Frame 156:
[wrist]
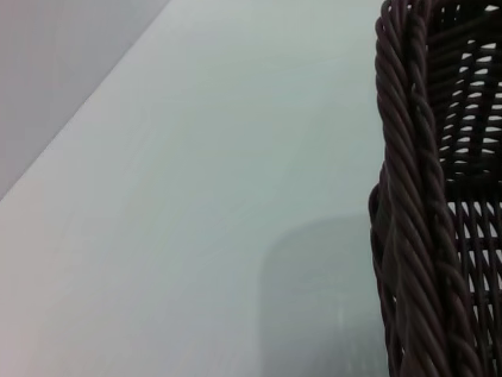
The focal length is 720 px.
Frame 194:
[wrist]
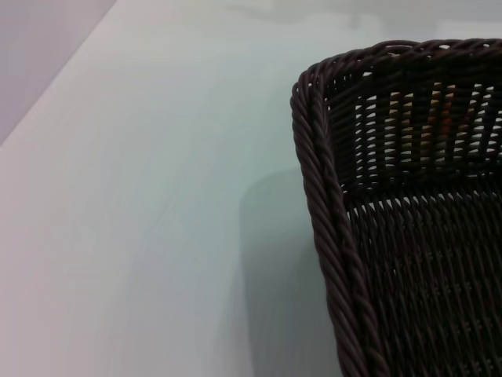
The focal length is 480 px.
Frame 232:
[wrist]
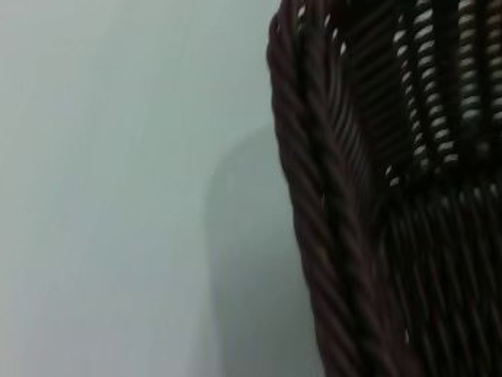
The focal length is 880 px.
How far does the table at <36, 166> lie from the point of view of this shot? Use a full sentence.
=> The table at <36, 166> is at a depth of 0.387 meters.
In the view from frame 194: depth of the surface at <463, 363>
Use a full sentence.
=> From the lens, the surface at <463, 363> is about 0.258 meters away.
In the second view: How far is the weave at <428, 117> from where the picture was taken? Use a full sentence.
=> The range from the camera to the weave at <428, 117> is 0.307 meters.
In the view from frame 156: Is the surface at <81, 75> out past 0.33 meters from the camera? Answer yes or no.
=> yes
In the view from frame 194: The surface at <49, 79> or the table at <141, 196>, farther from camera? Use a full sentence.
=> Seen from the camera, of the surface at <49, 79> and the table at <141, 196> the further one is the surface at <49, 79>.
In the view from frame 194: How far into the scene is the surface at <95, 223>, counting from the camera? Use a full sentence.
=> The camera sees the surface at <95, 223> at a depth of 0.358 meters.
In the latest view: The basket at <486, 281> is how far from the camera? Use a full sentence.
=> The distance from the camera to the basket at <486, 281> is 0.317 meters.
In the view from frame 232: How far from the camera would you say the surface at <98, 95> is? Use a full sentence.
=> The surface at <98, 95> appears at a camera distance of 0.405 meters.
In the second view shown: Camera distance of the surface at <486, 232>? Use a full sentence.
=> The camera depth at the surface at <486, 232> is 0.311 meters.
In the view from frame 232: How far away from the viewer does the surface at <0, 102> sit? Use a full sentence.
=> The surface at <0, 102> sits 0.413 meters from the camera.
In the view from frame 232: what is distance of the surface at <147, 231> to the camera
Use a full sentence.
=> The distance from the camera to the surface at <147, 231> is 0.359 meters.
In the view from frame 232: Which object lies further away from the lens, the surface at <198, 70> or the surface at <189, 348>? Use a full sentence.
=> Of the surface at <198, 70> and the surface at <189, 348>, the one sitting further away is the surface at <198, 70>.
